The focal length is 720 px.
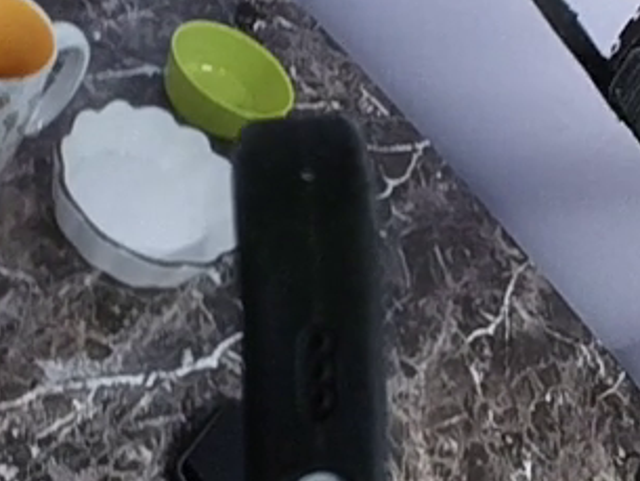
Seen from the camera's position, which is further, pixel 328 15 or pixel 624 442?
pixel 328 15

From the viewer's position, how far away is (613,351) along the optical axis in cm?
82.9

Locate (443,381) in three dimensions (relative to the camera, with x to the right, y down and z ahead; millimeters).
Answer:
(99, 113, 566)

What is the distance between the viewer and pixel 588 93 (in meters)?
0.763

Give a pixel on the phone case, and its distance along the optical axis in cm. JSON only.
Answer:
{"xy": [305, 307], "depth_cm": 5.7}

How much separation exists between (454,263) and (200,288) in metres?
0.289

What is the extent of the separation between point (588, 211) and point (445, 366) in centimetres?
33.5

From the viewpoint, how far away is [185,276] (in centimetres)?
45.1

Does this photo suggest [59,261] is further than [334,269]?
Yes

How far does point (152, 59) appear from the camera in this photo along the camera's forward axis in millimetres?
603

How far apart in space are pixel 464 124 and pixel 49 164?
0.544 metres

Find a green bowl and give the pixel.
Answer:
(227,76)

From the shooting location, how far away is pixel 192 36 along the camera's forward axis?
0.580 meters

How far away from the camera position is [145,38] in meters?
0.616

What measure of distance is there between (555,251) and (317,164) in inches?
32.60

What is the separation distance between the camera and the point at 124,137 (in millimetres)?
492

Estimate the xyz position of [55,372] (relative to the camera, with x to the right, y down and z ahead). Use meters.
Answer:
(-0.146, 0.075, 0.379)

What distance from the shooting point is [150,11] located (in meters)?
0.648

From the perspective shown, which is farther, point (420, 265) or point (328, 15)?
point (328, 15)
